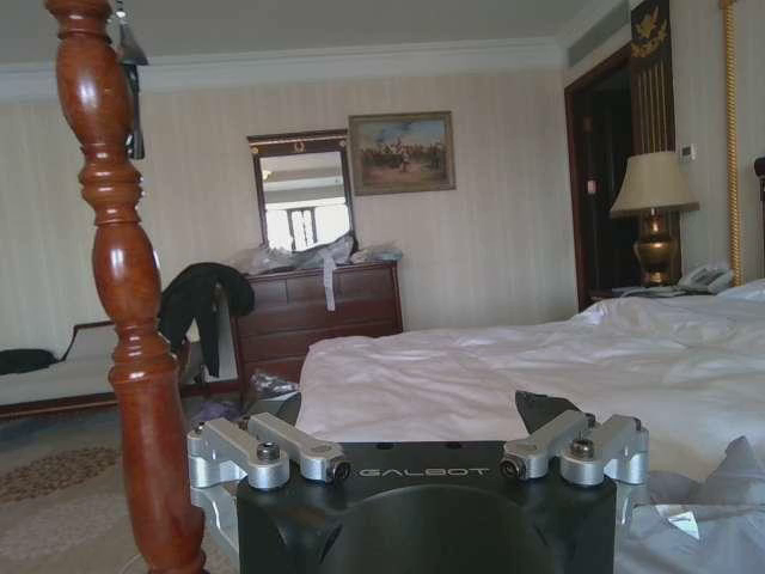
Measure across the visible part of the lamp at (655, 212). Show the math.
Physical size ≈ 58.3 cm
Edge pixels: (630, 157), (674, 254)
Size in the image = √((674 - 630)² + (254 - 157)²) = 107 px
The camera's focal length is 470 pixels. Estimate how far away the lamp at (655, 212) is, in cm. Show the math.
Depth = focal length × physical size / size in the image = 470 × 58.3 / 107 = 256.1 cm
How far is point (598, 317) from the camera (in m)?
1.858
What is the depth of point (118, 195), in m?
0.604
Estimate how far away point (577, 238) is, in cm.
383.6
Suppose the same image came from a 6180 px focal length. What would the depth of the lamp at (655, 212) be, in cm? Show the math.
Depth = focal length × physical size / size in the image = 6180 × 58.3 / 107 = 3367.2 cm
